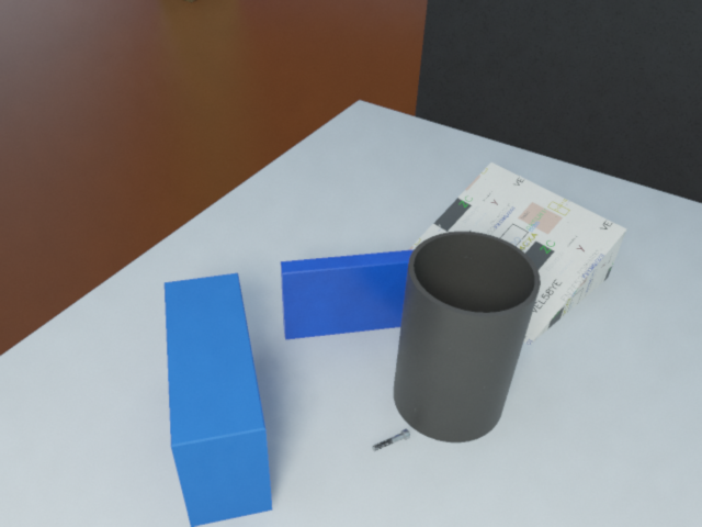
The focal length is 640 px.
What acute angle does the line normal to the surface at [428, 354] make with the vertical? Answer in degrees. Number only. 90
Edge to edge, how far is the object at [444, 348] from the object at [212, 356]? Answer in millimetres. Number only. 88
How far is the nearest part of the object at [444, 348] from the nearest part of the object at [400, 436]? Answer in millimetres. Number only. 6
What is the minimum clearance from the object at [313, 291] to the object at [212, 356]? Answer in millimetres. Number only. 29
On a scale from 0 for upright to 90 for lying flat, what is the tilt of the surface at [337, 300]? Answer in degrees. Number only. 0
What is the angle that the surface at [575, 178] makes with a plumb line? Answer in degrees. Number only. 90
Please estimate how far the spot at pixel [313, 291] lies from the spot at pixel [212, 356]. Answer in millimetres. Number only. 105
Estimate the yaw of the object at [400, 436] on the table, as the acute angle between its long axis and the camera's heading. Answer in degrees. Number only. 60
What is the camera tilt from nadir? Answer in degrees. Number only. 50
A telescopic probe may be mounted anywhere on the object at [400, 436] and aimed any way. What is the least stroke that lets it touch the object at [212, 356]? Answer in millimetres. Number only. 64
